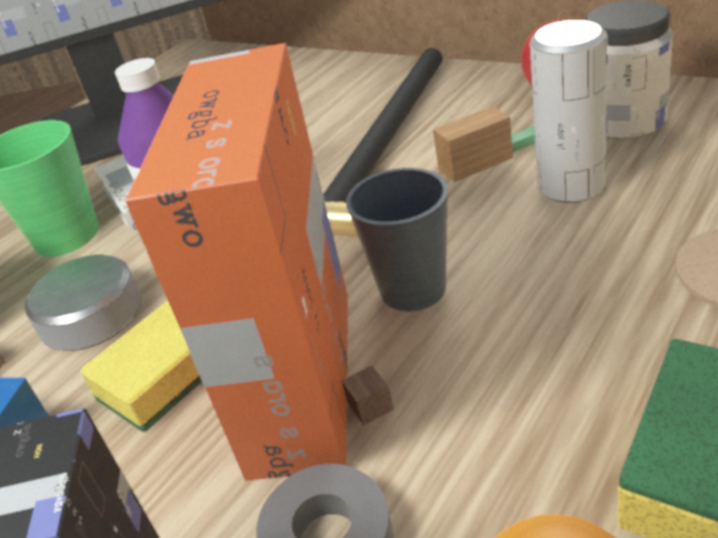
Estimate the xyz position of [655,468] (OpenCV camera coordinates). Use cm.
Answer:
(13.9, 9.4, 36.2)

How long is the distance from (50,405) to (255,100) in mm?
288

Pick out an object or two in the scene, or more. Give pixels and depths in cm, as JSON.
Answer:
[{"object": "can", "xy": [83, 302], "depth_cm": 55.7}, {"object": "sponge", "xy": [717, 456], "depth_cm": 36.2}, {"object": "cup", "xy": [40, 186], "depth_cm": 63.2}]

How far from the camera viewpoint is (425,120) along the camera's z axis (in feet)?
2.503

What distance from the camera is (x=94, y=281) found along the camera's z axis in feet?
1.891

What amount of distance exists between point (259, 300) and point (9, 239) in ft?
1.569

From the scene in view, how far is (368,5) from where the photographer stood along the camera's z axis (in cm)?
96.0

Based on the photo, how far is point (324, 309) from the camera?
0.444m

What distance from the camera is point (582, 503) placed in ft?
1.304

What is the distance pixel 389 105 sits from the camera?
74.7cm

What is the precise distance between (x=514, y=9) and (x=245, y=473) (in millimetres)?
637

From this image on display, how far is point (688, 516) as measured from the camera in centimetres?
35.0

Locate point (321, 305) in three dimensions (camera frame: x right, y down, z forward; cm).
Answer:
(-2.2, 2.1, 43.3)

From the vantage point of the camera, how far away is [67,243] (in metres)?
0.678
